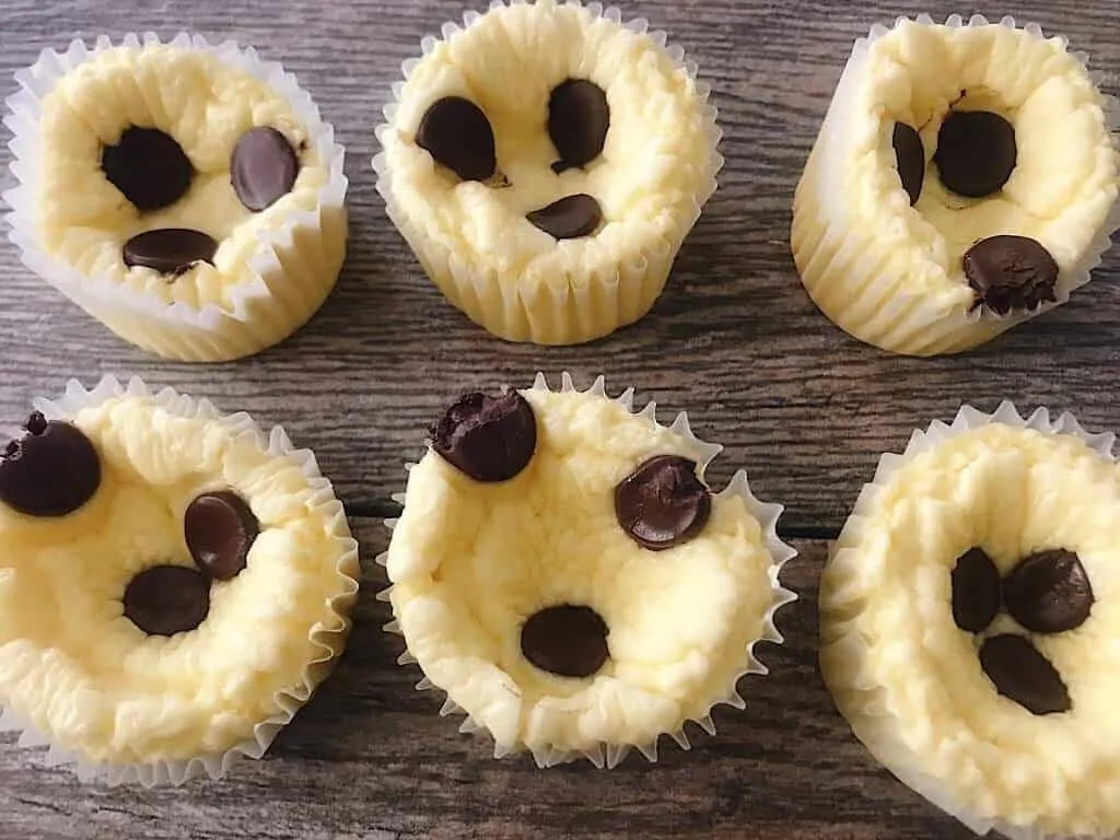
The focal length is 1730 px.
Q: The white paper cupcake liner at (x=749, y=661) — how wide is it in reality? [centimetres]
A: 6.5
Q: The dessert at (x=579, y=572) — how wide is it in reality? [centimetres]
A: 6.4
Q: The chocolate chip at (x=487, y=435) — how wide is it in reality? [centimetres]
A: 1.6
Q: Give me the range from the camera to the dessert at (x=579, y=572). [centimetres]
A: 28.1
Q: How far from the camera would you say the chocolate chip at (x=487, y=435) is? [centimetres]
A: 27.0
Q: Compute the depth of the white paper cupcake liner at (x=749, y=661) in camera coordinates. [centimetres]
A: 27.1
